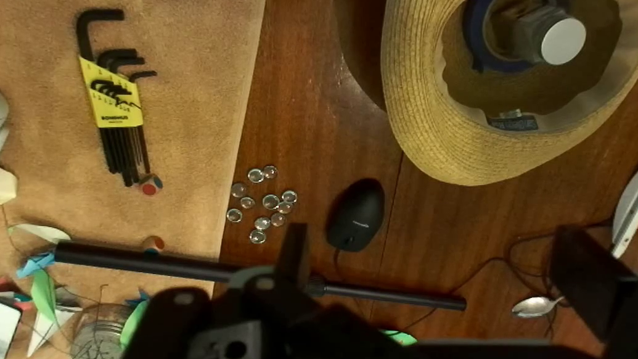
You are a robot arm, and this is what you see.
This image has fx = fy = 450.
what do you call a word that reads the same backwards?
It's called a palindrome.
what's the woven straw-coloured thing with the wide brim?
It's a straw hat lying upside down.
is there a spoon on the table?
Yes, there's a metal spoon on the wood.
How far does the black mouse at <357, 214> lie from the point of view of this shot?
57.0cm.
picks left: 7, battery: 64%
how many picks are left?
There are 7 picks left.
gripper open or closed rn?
It's open.
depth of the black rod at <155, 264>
60.0cm.
